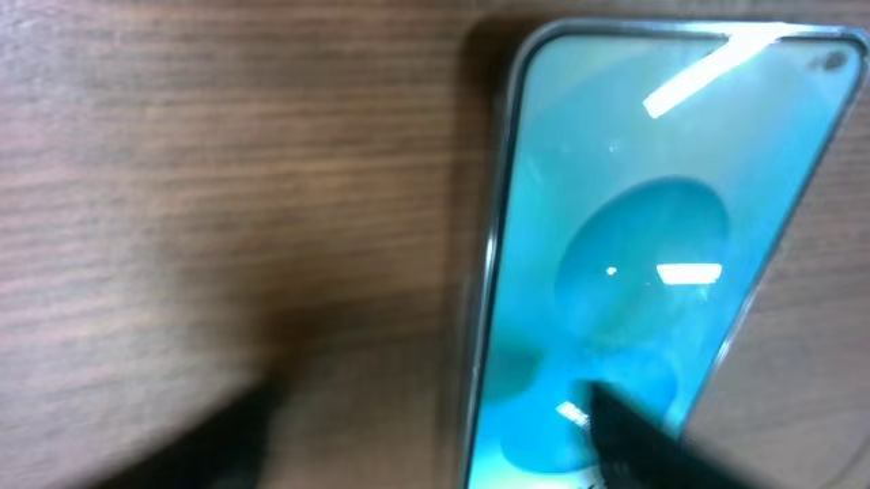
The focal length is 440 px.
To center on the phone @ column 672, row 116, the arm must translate right.
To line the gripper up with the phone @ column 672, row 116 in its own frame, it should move 44 millimeters right and 58 millimeters up.
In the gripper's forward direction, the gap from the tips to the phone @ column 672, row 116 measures 12 millimeters.
